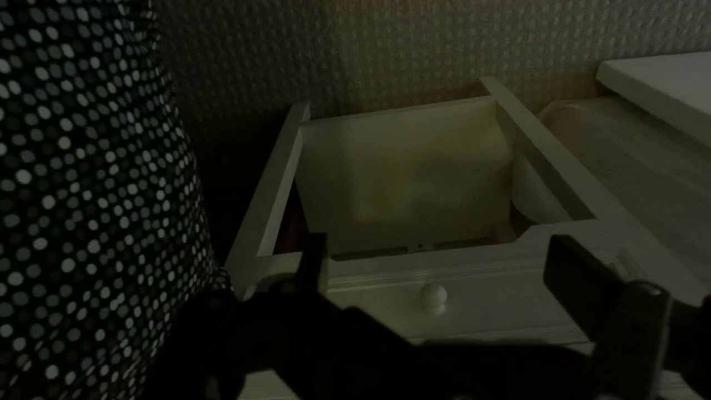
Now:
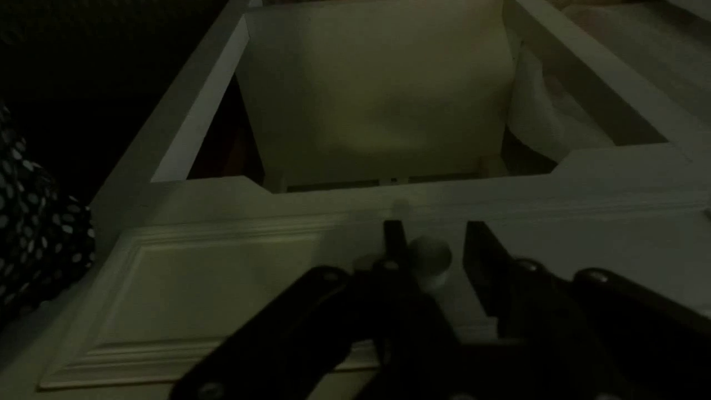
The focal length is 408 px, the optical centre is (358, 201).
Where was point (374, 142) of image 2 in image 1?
[401, 216]
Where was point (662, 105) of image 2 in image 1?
[596, 191]
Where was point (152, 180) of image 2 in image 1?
[257, 255]
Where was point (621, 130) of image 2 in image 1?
[572, 208]
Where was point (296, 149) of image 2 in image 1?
[338, 224]
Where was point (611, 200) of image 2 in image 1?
hidden
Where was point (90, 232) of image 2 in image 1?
[231, 288]
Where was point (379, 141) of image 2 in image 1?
[405, 215]
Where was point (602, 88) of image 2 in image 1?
[559, 179]
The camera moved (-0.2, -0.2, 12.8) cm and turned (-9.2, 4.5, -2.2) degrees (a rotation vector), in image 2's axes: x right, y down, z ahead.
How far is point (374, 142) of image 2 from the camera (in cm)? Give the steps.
In image 1: (401, 216)
Lens distortion: small
Without the rotation = (401, 216) rotated by (9.2, -4.5, 2.2) degrees = (370, 151)
Parallax in y = 151 - 142 = 9 px, too small to triangulate
Depth: about 57.7 cm
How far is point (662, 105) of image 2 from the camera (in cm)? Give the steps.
In image 1: (596, 191)
Lens distortion: small
Without the rotation = (596, 191) rotated by (9.2, -4.5, 2.2) degrees = (559, 135)
Parallax in x = 559 - 662 = -103 px
Pixels from centre = 559 - 358 = 201 px
Depth = (focal length * move right - pixels from centre * move ahead) / parallax = (408 * (-0.2) - 201 * 12.8) / (-103) = (-81.6 - 2572.8) / (-103) = -2654.4 / (-103) = 25.8 cm
